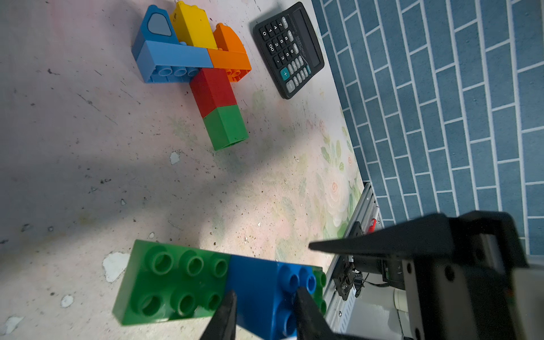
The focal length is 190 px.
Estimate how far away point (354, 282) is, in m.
0.46
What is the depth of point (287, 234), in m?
0.31
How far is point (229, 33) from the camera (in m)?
0.23
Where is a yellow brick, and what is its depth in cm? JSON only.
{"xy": [187, 18], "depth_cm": 19.0}
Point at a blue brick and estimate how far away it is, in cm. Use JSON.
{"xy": [475, 96], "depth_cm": 45.2}
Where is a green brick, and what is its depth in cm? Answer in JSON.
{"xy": [174, 279], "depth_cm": 9.0}
